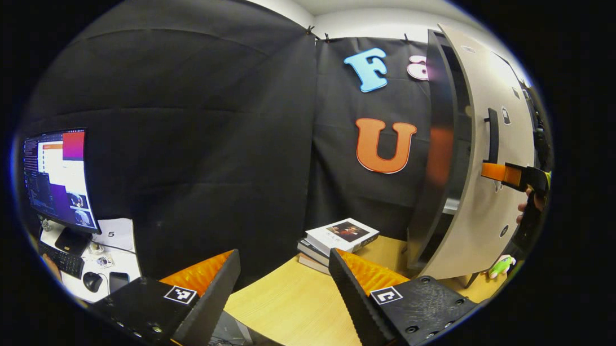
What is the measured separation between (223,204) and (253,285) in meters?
0.409

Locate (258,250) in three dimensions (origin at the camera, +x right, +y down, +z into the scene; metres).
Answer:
(-0.256, 0.476, 0.862)

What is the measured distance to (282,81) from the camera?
757mm

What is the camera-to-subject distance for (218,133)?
24.03 inches

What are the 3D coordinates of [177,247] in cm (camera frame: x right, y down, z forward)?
(-52.0, 35.1, 53.4)

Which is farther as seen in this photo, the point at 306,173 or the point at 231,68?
the point at 306,173

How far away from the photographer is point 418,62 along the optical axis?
0.690 meters

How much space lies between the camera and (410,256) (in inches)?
17.64

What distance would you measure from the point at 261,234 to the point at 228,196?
0.312 metres

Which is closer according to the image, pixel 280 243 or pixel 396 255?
pixel 396 255

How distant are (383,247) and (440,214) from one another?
452 mm

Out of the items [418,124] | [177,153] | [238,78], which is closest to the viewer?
[177,153]

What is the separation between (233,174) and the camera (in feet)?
2.280

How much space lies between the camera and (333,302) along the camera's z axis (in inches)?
14.79

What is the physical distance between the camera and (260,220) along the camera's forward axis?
838 millimetres

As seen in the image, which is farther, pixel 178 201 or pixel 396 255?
pixel 396 255

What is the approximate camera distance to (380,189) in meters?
0.842

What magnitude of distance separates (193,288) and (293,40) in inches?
43.88

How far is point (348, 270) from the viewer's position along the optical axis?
10.8cm

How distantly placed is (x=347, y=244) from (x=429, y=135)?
0.692m

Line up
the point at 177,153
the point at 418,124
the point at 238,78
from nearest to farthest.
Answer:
the point at 177,153
the point at 238,78
the point at 418,124

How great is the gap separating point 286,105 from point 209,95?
376 millimetres

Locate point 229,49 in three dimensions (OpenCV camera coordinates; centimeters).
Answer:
(-29.8, -57.6, 51.5)
